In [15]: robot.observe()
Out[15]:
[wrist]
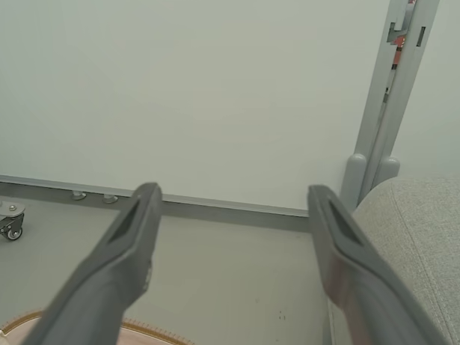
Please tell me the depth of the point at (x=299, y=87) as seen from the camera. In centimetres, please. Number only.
72.5

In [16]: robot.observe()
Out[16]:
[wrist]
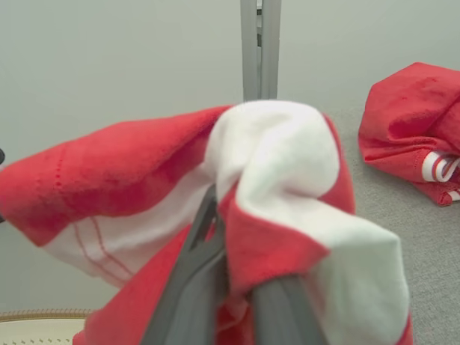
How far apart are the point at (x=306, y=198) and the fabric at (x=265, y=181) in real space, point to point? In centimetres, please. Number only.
1.6

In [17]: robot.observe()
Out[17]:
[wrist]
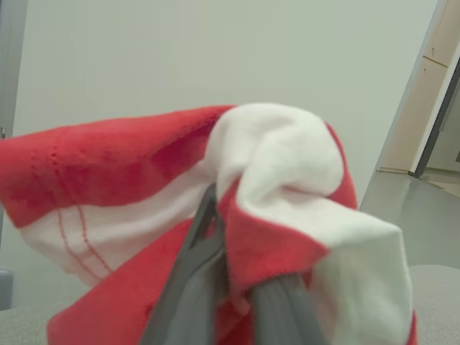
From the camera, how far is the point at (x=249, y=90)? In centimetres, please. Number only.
76.7

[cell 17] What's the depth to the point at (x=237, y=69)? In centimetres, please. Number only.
73.5

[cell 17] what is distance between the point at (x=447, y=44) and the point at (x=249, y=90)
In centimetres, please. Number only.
348.7

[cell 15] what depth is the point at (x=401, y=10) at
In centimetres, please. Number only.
64.4

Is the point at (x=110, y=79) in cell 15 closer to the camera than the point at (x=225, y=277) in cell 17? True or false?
false

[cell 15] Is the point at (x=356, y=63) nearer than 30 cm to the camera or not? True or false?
false

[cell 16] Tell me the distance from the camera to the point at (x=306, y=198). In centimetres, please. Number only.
9.3

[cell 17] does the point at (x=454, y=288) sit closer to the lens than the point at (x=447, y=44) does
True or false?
true

